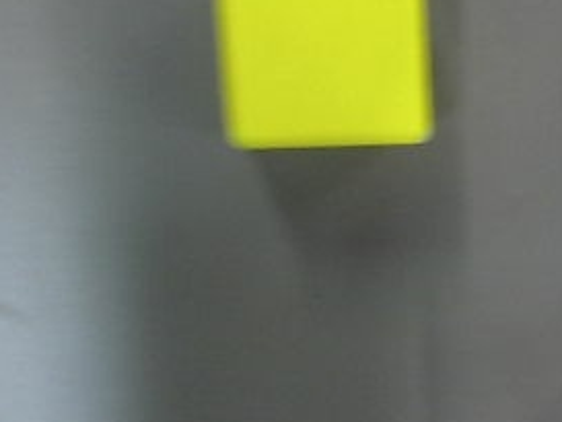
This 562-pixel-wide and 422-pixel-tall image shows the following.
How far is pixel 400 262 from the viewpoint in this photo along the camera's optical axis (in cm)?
29.6

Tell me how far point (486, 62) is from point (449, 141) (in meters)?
0.026

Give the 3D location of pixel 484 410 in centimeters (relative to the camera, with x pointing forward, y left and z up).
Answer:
(30.2, -6.5, -6.4)

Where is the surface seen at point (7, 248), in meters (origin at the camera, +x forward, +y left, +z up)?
(0.299, 0.083, -0.011)

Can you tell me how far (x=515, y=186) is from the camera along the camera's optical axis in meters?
0.293

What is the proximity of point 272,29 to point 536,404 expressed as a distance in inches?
5.91

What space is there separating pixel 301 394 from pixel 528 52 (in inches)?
5.02

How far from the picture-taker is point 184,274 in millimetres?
298

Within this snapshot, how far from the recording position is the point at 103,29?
0.951ft

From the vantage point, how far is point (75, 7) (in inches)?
11.39

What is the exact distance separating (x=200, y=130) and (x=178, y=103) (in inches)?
0.41

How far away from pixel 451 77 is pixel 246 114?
7.8 centimetres

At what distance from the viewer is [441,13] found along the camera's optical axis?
286 mm

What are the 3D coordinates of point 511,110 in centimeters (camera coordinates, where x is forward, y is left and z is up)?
(29.0, -7.1, 3.1)

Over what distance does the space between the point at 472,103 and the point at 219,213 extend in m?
0.084

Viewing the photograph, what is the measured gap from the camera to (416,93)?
0.786 ft

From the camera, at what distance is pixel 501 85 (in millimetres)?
289

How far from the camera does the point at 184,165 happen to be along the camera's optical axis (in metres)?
0.294
